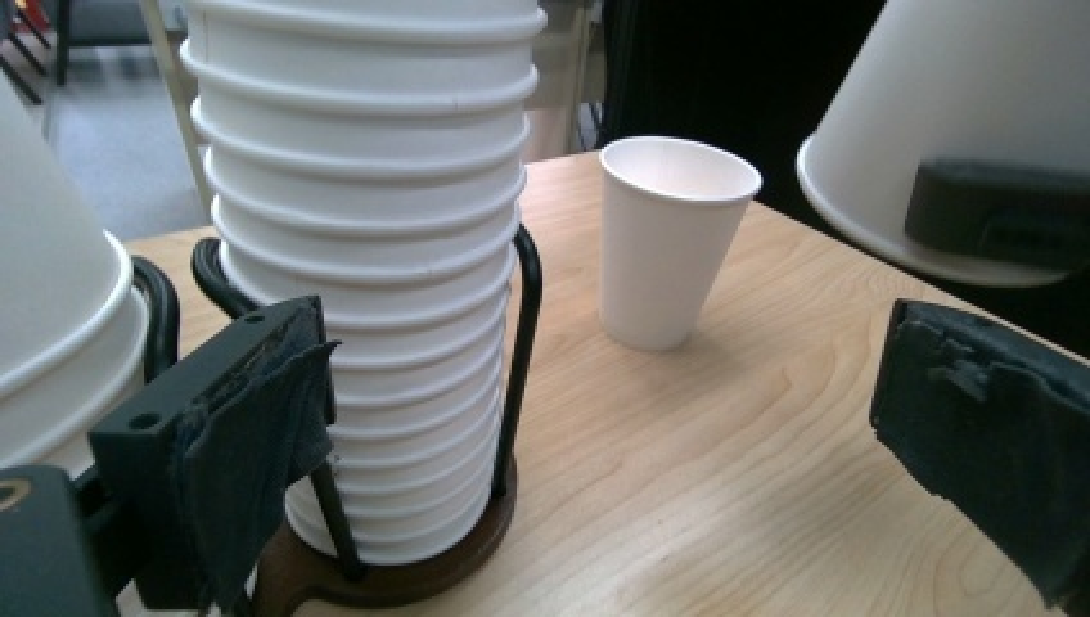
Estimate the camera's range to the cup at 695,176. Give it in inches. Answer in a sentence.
The cup at 695,176 lies at roughly 13.5 in from the camera.
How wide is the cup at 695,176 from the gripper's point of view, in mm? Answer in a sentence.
To grasp the cup at 695,176, the gripper must open about 68 mm.
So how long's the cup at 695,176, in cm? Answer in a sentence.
Based on the photo, the length of the cup at 695,176 is estimated at 12.5 cm.
